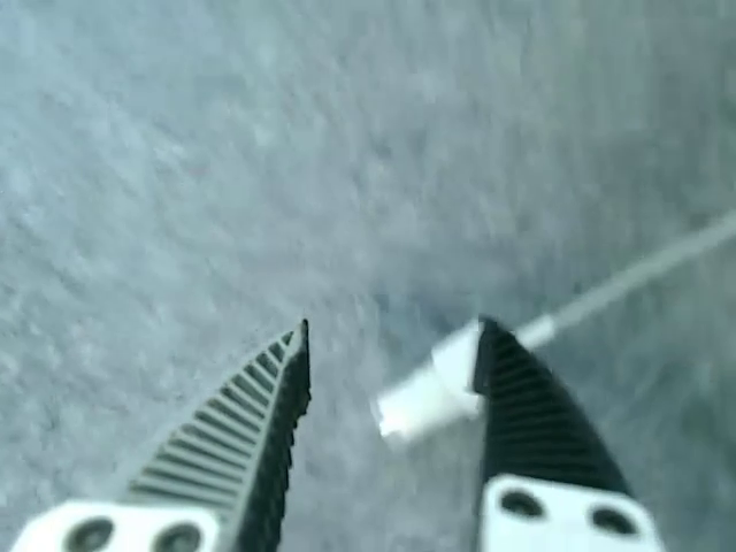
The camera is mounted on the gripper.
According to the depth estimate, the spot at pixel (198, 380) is 17.1 centimeters from the camera.
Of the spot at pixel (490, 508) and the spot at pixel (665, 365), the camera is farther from the spot at pixel (665, 365).
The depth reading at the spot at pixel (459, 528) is 16.4 centimeters.
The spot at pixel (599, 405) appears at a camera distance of 15.6 centimeters.
